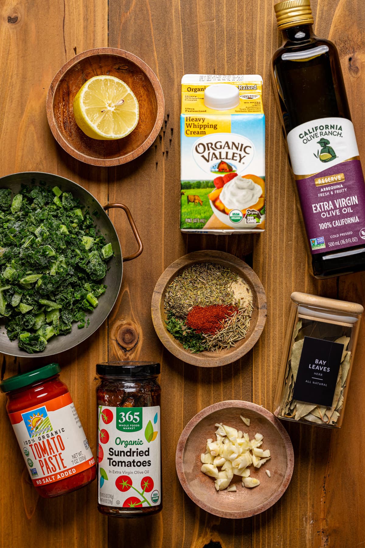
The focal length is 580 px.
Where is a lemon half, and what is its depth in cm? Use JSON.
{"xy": [106, 108], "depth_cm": 50.5}
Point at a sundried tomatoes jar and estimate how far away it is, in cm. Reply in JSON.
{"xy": [129, 439], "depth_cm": 47.7}
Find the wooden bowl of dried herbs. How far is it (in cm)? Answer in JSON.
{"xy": [208, 308], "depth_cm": 51.4}
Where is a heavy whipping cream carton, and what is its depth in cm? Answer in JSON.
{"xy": [223, 154], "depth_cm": 49.0}
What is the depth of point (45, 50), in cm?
53.3
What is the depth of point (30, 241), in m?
0.496
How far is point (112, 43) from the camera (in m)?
0.532
